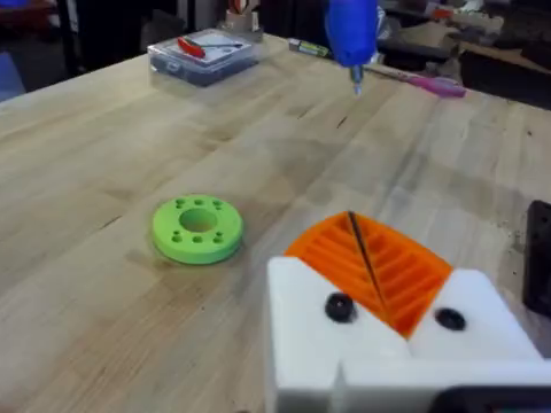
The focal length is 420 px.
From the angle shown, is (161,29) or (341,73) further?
(161,29)

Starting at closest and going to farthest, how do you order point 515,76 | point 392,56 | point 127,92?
point 127,92 < point 392,56 < point 515,76

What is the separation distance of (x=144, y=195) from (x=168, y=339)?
19.3 cm

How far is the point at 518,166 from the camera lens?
0.642 metres

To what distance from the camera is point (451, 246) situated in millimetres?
468

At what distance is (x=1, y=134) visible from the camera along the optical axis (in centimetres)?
52.1

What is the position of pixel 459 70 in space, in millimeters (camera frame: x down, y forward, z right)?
(-486, 1547, 656)

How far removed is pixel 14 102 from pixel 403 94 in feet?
2.206

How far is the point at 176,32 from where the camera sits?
7.250 ft

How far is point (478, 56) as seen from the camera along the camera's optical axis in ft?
5.636

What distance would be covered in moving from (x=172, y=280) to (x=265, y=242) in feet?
0.343

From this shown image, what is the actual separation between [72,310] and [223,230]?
14.9cm

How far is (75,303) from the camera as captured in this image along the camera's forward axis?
333 millimetres

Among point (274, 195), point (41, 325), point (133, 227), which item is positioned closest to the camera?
point (41, 325)

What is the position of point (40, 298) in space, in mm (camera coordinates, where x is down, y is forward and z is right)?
(76, 332, -194)

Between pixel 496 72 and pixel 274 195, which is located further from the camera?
pixel 496 72

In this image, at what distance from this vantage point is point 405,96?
81.3 centimetres

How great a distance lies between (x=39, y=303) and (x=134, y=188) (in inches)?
6.89

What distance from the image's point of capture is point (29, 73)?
2608 mm

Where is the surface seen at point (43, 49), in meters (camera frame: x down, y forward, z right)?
(-1.153, 2.981, -1.711)

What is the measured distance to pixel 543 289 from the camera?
1.346 ft

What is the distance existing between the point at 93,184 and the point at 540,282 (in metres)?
0.474

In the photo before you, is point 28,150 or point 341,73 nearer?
point 28,150
